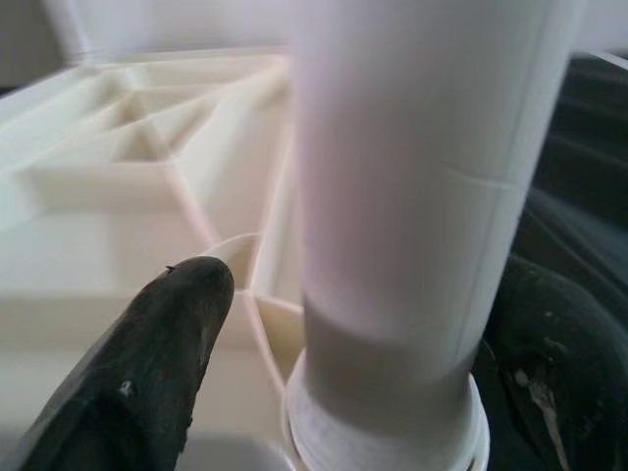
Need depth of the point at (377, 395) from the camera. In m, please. 0.067
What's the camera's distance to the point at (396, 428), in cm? 7.1
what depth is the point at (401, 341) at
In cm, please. 6.1
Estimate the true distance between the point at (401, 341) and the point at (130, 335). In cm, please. 4.3
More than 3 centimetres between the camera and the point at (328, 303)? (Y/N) Y
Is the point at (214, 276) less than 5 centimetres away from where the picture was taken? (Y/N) N
